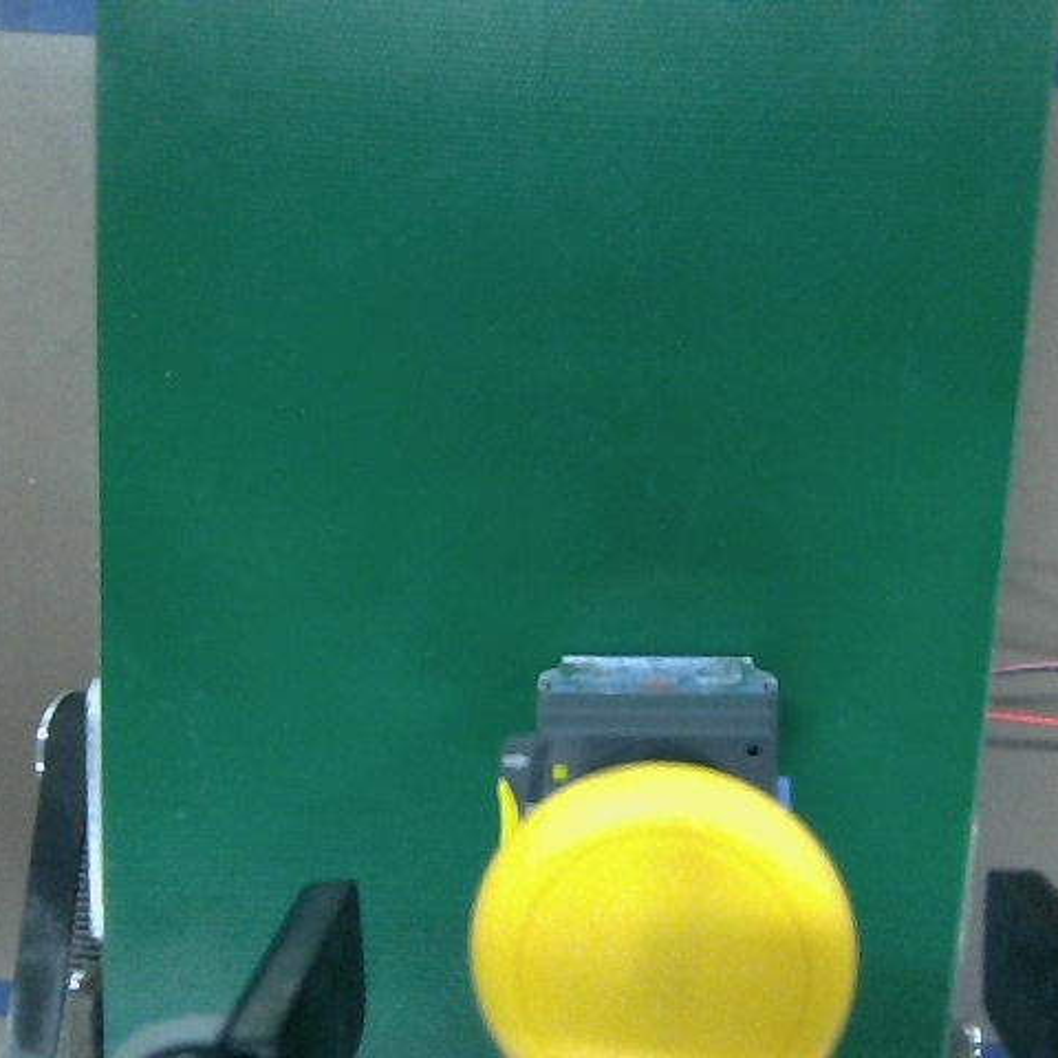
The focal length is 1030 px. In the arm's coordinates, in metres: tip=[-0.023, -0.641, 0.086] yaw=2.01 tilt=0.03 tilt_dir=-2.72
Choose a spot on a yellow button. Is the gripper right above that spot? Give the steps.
Yellow button: at (662, 915)
Spot straight below the gripper: (666, 898)
Offset right in the picture ≈ -0.003 m
Offset up in the picture ≈ 0.011 m
Picture right, in the arm's axes = (cos(yaw), sin(yaw)) = (cos(2.01), sin(2.01)) = (-0.425, 0.905)
Picture up, in the arm's axes = (-sin(yaw), cos(yaw)) = (-0.905, -0.425)
Move = offset right × picture right + offset up × picture up = -0.003 × (-0.425, 0.905) + 0.011 × (-0.905, -0.425) = (-0.009, -0.007) m
New position = tip + move = (-0.023, -0.641) + (-0.009, -0.007) = (-0.032, -0.648) m
Length of the move = √((-0.009)² + (-0.007)²) = 0.011 m
Lined up (within 0.02 m)? 0.011 < 0.02, so yes
